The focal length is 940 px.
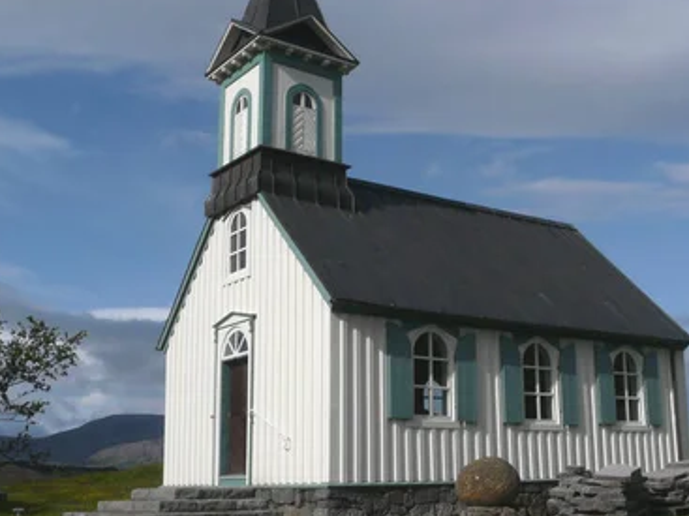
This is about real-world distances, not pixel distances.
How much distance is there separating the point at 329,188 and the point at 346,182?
53 centimetres

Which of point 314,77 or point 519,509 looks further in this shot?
point 314,77

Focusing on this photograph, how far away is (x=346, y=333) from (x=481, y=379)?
316 centimetres

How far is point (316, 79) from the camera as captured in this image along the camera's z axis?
20.3 metres

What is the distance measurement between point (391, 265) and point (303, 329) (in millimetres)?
2462

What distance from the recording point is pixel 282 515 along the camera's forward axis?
1638 centimetres

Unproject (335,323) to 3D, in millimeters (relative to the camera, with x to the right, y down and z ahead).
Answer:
(-156, 1144, 16421)

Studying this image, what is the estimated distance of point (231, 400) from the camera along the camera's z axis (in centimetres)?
1907

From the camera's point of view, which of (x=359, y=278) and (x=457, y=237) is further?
(x=457, y=237)

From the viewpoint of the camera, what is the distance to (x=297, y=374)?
1699 cm

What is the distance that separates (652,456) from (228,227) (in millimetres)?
10506

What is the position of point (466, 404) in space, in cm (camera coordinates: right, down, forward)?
(230, 275, 1757)

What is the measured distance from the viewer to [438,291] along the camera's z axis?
18188 mm

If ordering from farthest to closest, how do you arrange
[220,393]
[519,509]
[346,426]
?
[220,393] > [346,426] > [519,509]

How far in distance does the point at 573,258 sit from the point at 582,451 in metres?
5.95

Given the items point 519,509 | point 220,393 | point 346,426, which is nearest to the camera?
point 519,509

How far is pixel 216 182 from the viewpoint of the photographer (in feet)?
67.4

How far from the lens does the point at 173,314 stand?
21.6 metres

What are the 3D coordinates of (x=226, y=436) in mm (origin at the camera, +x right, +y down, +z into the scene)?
(-2353, 3565, 18961)

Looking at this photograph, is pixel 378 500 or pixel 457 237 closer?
pixel 378 500

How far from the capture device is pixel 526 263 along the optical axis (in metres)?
21.7

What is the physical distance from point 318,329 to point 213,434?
13.5ft

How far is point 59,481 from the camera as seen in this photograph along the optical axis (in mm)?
30788
